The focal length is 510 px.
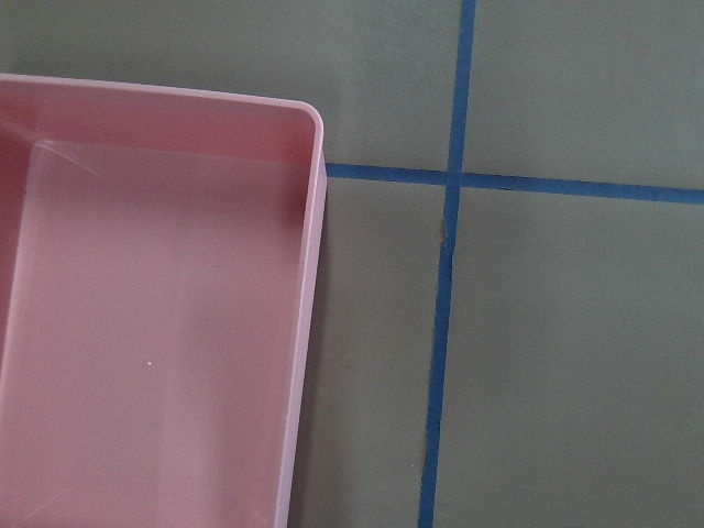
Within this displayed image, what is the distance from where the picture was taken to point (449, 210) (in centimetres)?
36.5

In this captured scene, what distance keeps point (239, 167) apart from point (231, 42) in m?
0.095

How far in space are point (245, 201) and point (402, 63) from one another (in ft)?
0.500

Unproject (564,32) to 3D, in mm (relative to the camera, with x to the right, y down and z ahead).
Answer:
(152, -165, 365)

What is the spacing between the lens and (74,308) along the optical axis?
14.77 inches

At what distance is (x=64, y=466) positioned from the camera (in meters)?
0.370

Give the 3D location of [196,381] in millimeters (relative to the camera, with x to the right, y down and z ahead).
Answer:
(-113, 86, 368)

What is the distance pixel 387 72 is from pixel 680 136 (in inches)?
8.35

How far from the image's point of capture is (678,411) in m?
0.349

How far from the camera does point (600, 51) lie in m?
0.363

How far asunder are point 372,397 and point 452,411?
0.057 meters

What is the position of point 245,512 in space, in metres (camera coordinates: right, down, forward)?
(-0.076, 0.177, 0.361)

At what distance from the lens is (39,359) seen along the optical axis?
375mm

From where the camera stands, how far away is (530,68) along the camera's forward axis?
1.200ft

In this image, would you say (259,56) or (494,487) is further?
(259,56)

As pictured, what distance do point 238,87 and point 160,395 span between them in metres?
0.233

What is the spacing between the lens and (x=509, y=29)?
0.368 meters

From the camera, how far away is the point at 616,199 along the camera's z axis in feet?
1.175

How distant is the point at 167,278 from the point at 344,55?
209 millimetres
